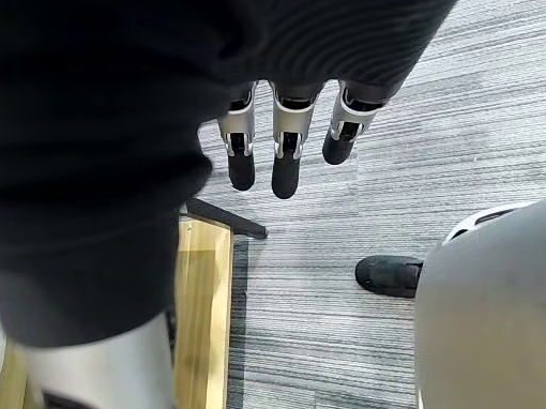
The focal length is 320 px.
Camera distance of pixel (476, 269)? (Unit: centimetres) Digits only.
13.8
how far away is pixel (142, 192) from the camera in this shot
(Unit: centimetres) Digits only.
5.0
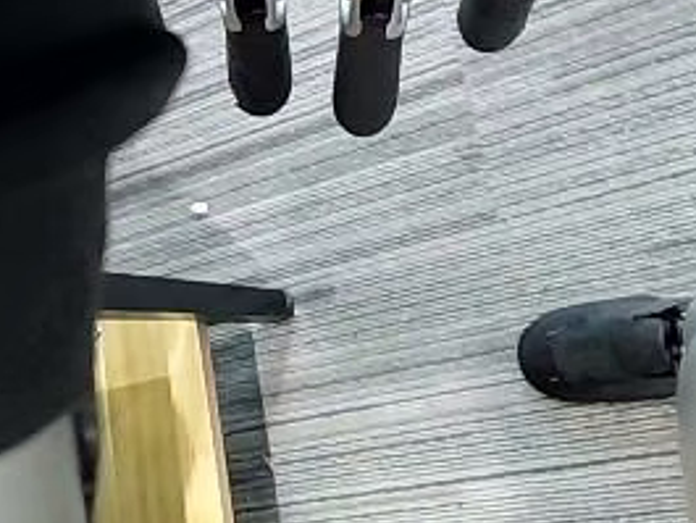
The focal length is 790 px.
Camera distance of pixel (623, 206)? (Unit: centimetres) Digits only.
54.2
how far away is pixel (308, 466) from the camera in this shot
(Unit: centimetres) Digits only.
63.3
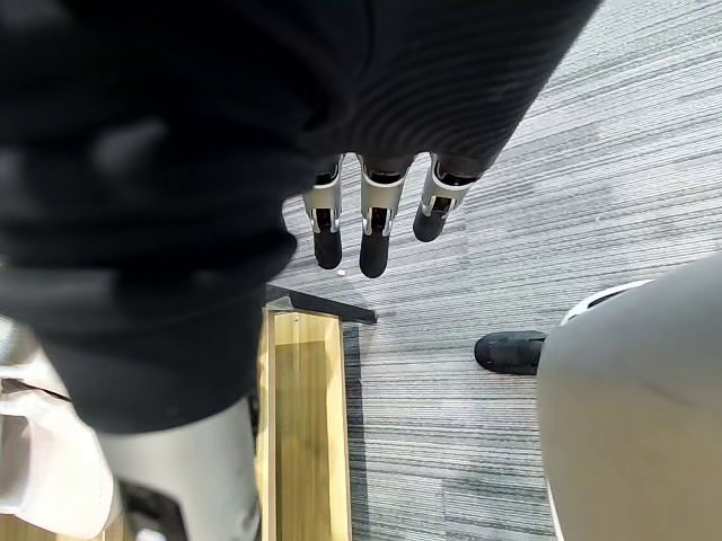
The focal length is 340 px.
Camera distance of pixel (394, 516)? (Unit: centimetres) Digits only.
57.9
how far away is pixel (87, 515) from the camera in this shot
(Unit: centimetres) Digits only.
22.2
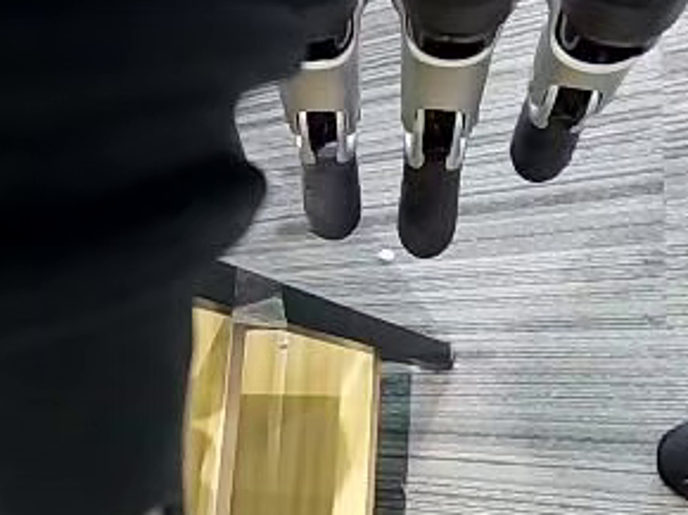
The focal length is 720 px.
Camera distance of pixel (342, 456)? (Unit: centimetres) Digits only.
55.6
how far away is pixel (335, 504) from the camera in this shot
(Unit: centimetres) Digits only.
55.1
